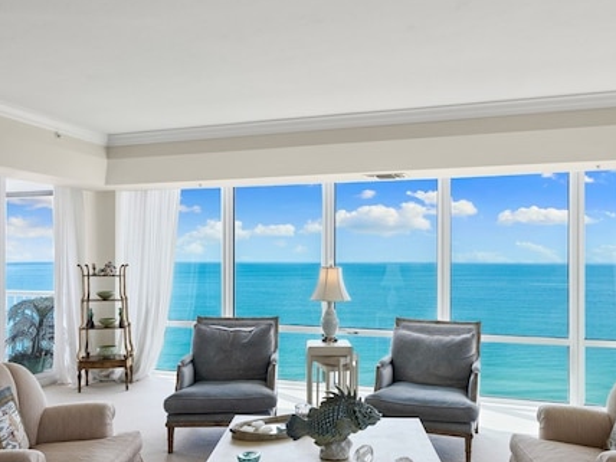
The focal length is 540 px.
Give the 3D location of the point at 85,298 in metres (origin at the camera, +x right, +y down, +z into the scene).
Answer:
(-2.48, 0.76, 6.10)

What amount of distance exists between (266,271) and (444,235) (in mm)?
2708

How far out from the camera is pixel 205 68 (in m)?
3.56

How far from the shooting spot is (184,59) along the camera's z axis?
3407mm

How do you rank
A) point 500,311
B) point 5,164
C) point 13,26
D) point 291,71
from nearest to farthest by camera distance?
point 13,26, point 291,71, point 5,164, point 500,311

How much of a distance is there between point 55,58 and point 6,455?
229cm

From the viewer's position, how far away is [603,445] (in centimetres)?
286

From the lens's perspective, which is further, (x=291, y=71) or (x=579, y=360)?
(x=579, y=360)

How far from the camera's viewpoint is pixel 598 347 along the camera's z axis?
16.6 feet

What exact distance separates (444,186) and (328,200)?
4.14 feet

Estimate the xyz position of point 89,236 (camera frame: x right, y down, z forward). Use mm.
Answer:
(-2505, 72, 6303)

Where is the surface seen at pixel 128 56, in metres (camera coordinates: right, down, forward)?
(-1.08, -1.05, 3.36)

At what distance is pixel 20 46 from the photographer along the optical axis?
3.21 metres

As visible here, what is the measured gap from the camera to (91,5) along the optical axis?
105 inches

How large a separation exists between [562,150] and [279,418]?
295cm

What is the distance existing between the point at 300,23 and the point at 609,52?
73.8 inches

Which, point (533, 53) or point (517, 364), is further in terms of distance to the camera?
point (517, 364)

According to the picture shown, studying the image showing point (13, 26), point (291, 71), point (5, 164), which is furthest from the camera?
point (5, 164)

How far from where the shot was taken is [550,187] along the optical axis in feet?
18.9

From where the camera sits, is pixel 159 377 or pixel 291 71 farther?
pixel 159 377

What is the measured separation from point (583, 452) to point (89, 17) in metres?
3.37

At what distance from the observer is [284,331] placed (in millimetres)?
6028

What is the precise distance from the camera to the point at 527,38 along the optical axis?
3.02 m
